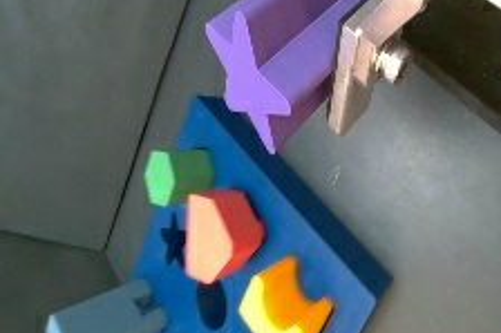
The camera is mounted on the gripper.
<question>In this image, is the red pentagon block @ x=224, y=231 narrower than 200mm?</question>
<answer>Yes.</answer>
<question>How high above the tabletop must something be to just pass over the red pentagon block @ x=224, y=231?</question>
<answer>About 100mm.</answer>
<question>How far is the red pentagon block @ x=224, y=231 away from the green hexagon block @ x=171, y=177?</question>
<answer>About 68mm.</answer>
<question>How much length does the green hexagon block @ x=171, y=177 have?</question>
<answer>About 62mm.</answer>
